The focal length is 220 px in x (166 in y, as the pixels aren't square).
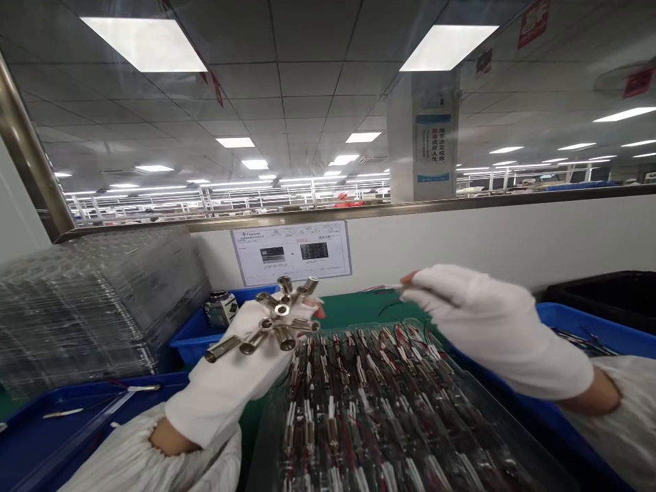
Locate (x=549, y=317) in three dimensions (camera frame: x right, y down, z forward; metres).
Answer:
(0.420, 0.181, 0.418)

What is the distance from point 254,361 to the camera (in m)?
0.133

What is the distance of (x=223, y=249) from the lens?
1.903 feet

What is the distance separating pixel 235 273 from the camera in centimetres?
60.6

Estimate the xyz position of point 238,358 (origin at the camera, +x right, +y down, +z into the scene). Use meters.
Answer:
(-0.055, 0.092, 0.134)

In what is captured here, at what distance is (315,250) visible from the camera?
616 millimetres

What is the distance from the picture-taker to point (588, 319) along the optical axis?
374 mm

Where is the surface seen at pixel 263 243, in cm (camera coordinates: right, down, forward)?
(-17.7, -1.0, 58.8)

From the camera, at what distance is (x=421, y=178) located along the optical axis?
2536mm

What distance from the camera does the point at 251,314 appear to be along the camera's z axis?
15.9cm

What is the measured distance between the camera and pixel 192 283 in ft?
1.607

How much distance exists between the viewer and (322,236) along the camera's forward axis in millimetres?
604
